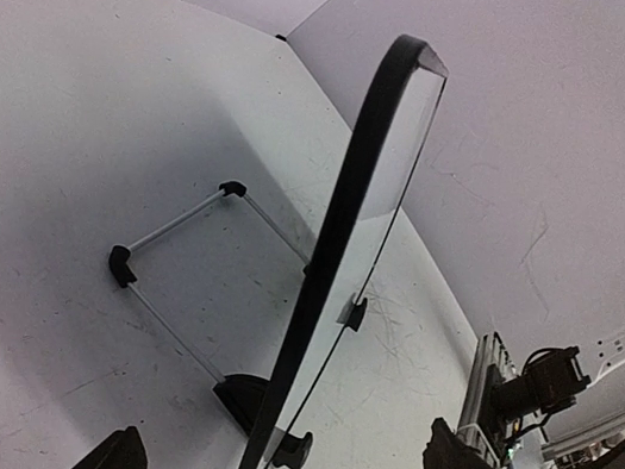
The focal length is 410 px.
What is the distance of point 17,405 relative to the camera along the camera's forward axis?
13.6cm

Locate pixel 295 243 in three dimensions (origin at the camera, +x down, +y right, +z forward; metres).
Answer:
(0.009, -0.016, 0.393)

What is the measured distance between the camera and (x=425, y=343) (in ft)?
1.660

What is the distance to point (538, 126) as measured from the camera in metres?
0.635

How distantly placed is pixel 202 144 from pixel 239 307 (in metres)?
0.163

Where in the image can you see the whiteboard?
(358, 242)

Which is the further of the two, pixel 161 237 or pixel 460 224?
pixel 460 224

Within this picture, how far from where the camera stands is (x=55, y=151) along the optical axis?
0.224m

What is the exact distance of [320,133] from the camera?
2.022 ft

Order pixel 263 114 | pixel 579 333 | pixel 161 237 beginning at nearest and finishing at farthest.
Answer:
pixel 161 237
pixel 263 114
pixel 579 333

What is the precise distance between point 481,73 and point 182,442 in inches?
28.84

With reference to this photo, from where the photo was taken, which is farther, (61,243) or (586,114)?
(586,114)

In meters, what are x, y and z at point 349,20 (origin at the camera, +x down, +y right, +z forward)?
(-0.437, 0.081, 0.753)

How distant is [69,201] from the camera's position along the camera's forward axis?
216 millimetres

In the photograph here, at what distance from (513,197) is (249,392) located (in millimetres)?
623

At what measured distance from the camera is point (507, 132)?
0.660m

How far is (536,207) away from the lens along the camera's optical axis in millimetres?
656

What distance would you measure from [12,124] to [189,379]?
0.655 feet
